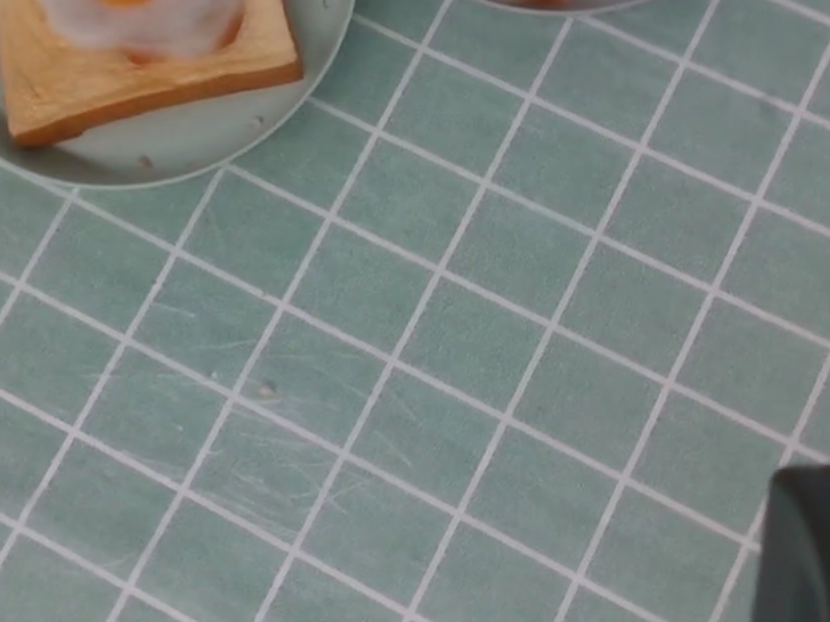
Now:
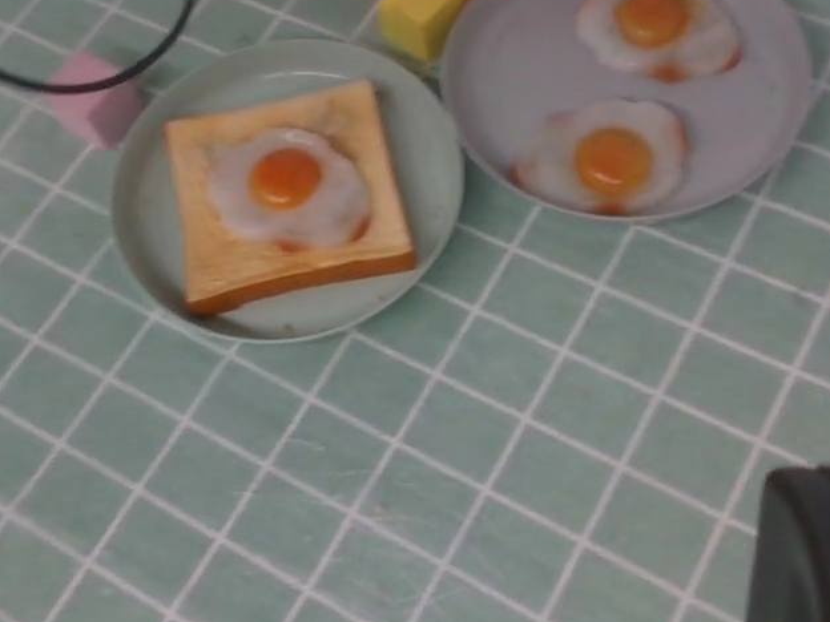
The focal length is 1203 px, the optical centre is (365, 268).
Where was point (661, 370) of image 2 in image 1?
[601, 204]
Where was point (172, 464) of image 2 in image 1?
[7, 341]
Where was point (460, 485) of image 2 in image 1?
[363, 356]
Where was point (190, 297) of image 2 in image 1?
[14, 127]
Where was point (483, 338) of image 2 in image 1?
[387, 169]
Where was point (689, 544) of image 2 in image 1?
[628, 416]
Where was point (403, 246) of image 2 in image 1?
[286, 54]
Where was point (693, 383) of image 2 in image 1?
[638, 220]
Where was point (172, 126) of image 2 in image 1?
out of view
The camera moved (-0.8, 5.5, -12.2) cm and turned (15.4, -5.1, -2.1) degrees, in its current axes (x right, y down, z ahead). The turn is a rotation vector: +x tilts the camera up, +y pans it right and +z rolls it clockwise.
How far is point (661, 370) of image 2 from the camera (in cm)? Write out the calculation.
In image 1: (601, 204)
Lens distortion: small
With the camera's turn undone = (601, 204) rotated by (-15.4, 5.1, 2.1) degrees = (718, 545)
Disparity in y = 545 - 370 = 175 px
Pixels from centre = 545 - 268 = 277 px
Depth = (focal length * move down - pixels from centre * move ahead) / disparity = (1203 * 5.5 - 277 * (-12.2)) / 175 = (6616.5 - (-3379.4)) / 175 = 9995.9 / 175 = 57.1 cm
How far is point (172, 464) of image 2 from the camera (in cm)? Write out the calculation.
In image 1: (7, 341)
Lens distortion: small
With the camera's turn undone = (7, 341) rotated by (-15.4, 5.1, 2.1) degrees = (97, 662)
Disparity in y = 662 - 464 = 198 px
Pixels from centre = 662 - 268 = 394 px
Depth = (focal length * move down - pixels from centre * move ahead) / disparity = (1203 * 5.5 - 394 * (-12.2)) / 198 = (6616.5 - (-4806.8)) / 198 = 11423.3 / 198 = 57.7 cm
